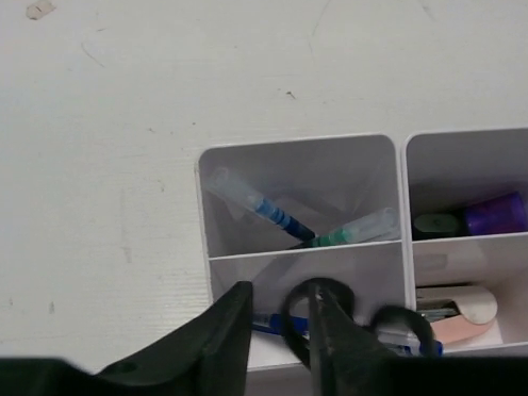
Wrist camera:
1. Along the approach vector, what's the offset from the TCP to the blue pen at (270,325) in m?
0.052
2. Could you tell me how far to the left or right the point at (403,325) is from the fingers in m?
right 0.058
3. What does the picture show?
A light-coloured organizer with small stationery-like items in its compartments on a white surface, with a dark gripper in the foreground.
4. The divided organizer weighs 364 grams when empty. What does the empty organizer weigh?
364 grams
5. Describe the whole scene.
A pale divided organizer sits on a worn white surface. Its compartments hold marker-like items with clear ends in blue and green, a purple cylindrical object, a pink and white item, and some blue items. Dark gripper fingers and black loops appear along the bottom of the view.
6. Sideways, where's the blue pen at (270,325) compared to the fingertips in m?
left 0.010
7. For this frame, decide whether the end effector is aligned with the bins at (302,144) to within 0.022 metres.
Yes
